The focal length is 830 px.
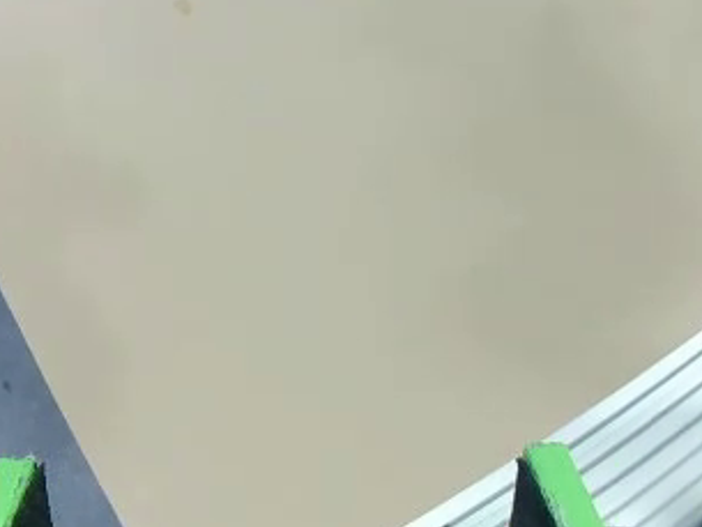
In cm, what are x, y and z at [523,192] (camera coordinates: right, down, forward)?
(15.6, -6.4, 74.4)

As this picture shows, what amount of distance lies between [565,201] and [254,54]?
12.26 inches

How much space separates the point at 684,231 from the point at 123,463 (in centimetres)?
55.3

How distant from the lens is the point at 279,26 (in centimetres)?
73.9

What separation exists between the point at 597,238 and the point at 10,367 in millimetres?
1181

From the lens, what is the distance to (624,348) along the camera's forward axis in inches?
28.83

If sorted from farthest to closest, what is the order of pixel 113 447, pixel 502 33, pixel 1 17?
1. pixel 502 33
2. pixel 1 17
3. pixel 113 447

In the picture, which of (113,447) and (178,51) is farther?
(178,51)

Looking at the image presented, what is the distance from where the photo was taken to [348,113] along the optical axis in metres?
0.733

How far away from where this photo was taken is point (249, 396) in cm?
67.8

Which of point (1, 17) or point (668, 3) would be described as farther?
point (668, 3)

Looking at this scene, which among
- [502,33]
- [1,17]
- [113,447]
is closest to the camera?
[113,447]

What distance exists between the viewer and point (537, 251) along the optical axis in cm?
73.6

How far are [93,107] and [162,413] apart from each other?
0.273 m

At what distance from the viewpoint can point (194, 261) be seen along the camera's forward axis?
0.691 m

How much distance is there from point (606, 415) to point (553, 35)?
39.9cm

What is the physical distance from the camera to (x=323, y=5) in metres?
0.749

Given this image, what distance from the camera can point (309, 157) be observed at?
2.365ft

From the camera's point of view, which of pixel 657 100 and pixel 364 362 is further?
pixel 657 100

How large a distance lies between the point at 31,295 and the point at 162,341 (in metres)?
0.119

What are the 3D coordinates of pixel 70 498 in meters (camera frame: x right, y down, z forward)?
(-0.525, 0.449, 1.481)

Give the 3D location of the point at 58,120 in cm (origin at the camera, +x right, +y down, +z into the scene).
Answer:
(-25.5, -12.5, 69.6)

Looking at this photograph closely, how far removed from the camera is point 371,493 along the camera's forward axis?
0.678 metres
